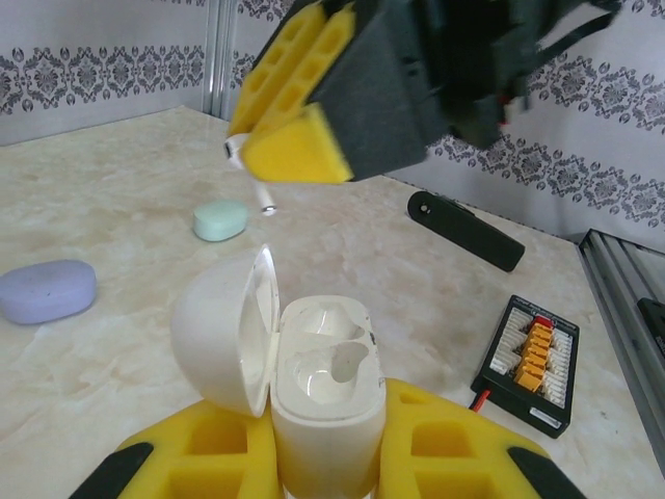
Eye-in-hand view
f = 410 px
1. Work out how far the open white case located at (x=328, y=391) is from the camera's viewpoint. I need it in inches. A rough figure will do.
3
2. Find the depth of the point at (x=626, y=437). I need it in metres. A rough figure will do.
0.32
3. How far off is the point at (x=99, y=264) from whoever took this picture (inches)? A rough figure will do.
14
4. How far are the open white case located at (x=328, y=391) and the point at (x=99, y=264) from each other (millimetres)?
333
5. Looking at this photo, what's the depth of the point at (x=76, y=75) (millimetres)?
534
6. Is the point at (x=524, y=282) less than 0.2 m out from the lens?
no
